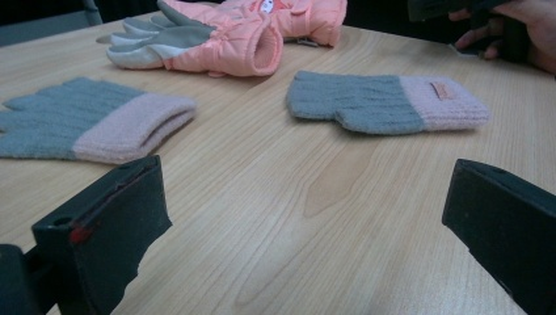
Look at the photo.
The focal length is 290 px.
estimated depth of the grey palm at 178,40 (inches) ... 11.7
the spot at pixel 401,120 camera distance (inches) ... 8.7
the spot at pixel 71,17 depth value (inches) ... 54.0
the spot at pixel 439,105 distance from viewpoint (inches) ... 9.1
more distant of the spot at pixel 249,171 / the spot at pixel 510,185 ... spot at pixel 249,171
the spot at pixel 433,61 z-depth (inches) ... 13.6
estimated depth of the spot at pixel 314,127 (inches) ... 9.1
